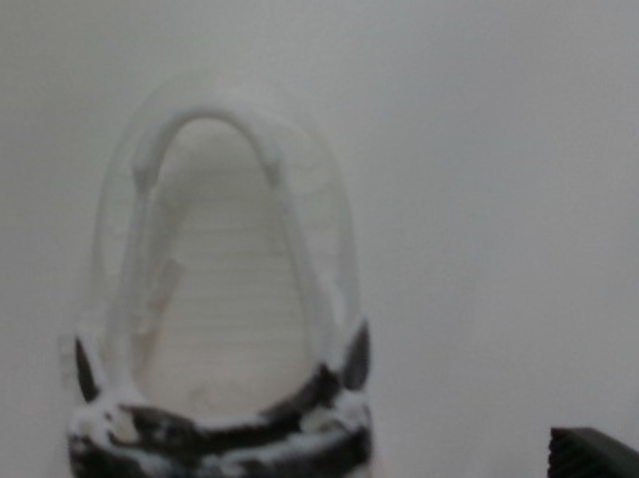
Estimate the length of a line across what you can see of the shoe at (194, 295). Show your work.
Actual size ≈ 5.4 cm
Edge pixels: (85, 299), (356, 290)
Apparent size = √((356 - 85)² + (299 - 290)²) = 271 px
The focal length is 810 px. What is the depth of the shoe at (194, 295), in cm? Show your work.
Depth = focal length · actual size / apparent size = 810 · 5.4 / 271 = 16.1 cm
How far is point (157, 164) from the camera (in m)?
0.161
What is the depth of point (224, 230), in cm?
16.1
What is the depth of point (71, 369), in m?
0.164
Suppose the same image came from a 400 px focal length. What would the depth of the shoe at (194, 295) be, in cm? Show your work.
Depth = focal length · actual size / apparent size = 400 · 5.4 / 271 = 8.0 cm
